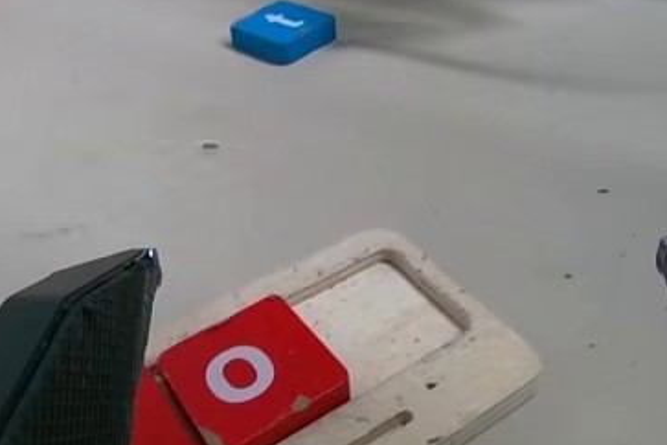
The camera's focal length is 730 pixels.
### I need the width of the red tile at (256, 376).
1.3 inches

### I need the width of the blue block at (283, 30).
1.4 inches

